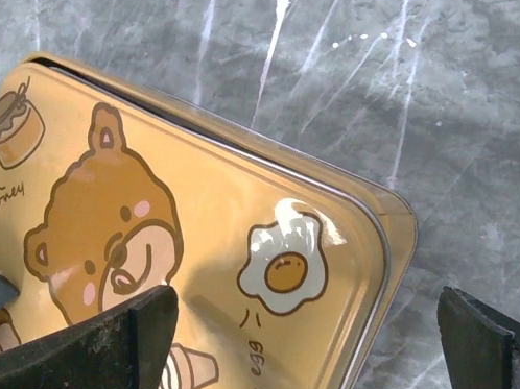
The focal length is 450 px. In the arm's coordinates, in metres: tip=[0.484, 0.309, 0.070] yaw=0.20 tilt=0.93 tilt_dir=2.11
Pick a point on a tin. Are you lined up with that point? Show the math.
Tin: pixel (136, 196)
Where the gripper would land, going straight down: (307, 297)
Gap right in the picture: about -0.061 m
Gap up in the picture: about 0.034 m
Picture right, in the arm's axes = (cos(yaw), sin(yaw)) = (cos(0.20), sin(0.20)) = (0.980, 0.199)
Picture up, in the arm's axes = (-sin(yaw), cos(yaw)) = (-0.199, 0.980)
Move = gap right * picture right + gap up * picture up = -0.061 * (0.980, 0.199) + 0.034 * (-0.199, 0.980) = (-0.067, 0.021) m
New position = tip + move = (0.484, 0.309) + (-0.067, 0.021) = (0.417, 0.330) m
Length of the move = sqrt((-0.067)^2 + 0.021^2) = 0.070 m
Lined up (within 0.02 m)? 0.070 >= 0.02, so no
